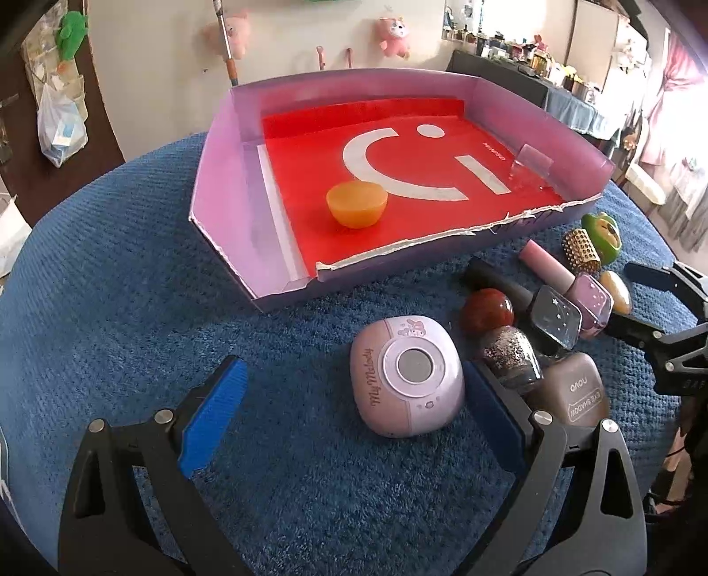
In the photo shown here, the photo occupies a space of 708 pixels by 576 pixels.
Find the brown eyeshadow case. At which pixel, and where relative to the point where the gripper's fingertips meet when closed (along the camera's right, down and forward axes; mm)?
[573, 390], offset (107, 17, -40)

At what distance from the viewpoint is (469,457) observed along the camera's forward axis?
0.308 ft

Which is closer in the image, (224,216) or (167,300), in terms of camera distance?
(224,216)

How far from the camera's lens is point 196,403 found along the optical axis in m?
0.073

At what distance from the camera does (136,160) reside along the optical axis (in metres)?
0.265

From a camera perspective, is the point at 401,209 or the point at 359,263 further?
the point at 401,209

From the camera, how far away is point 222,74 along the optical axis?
2.816ft

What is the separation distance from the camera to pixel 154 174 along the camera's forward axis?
0.231 m

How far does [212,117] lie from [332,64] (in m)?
0.627

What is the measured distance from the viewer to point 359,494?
0.087m

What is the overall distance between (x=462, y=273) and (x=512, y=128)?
0.245 meters

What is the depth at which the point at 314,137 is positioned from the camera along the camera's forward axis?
24.9 cm

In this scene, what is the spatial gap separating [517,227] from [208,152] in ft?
0.577

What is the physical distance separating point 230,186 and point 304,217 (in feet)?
0.178

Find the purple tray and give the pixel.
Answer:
(221,177)

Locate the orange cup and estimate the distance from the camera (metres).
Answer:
(356, 205), 0.158 metres

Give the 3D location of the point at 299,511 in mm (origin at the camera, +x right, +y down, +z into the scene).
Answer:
(-21, 93, 81)

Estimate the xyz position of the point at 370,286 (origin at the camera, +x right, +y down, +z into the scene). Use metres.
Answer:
(0.010, 0.002, 0.146)

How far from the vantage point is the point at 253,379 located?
0.115m

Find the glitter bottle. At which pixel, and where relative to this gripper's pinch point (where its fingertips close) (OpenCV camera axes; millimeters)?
(511, 359), offset (68, -2, -32)

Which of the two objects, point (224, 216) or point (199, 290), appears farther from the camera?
point (199, 290)

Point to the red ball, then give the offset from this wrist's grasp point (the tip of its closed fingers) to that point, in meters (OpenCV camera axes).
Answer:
(487, 307), offset (0.063, -0.023, -0.015)

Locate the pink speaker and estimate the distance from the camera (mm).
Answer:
(407, 375), 96 mm
